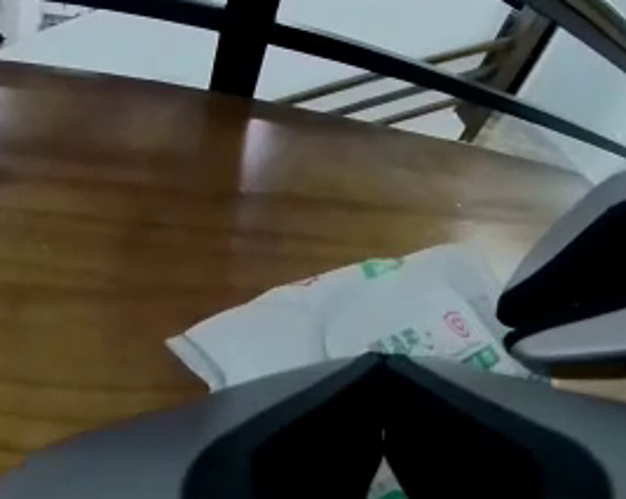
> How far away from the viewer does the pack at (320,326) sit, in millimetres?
157 mm.
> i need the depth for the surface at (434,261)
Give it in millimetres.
About 211 mm from the camera.
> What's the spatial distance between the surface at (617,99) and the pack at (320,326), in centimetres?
Somewhere around 413.5 cm.
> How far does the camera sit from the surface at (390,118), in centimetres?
I'd say 216.3 cm.
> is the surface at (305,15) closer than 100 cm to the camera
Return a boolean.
False
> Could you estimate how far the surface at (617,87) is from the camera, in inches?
About 99.0 in from the camera.
